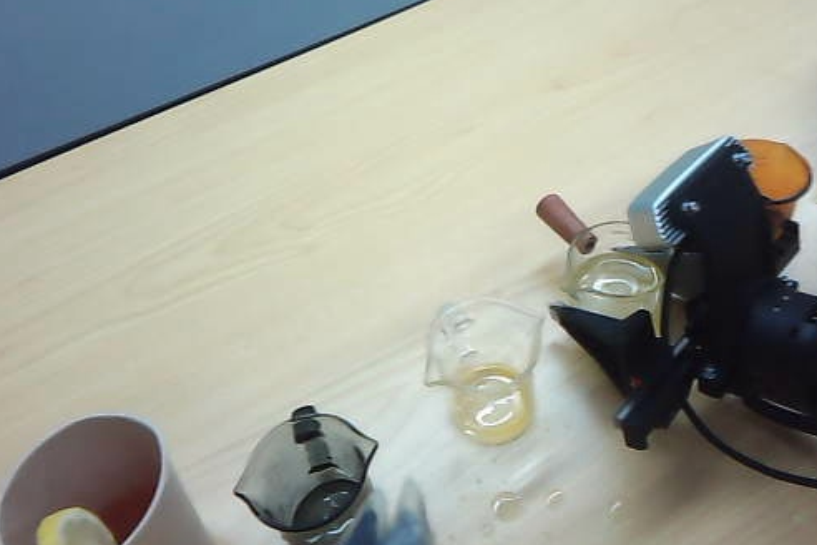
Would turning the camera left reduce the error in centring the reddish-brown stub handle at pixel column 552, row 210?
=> no
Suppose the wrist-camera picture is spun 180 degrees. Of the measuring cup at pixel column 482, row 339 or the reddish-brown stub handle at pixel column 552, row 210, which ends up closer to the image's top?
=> the measuring cup
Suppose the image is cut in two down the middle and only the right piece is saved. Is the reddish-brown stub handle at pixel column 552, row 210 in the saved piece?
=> yes
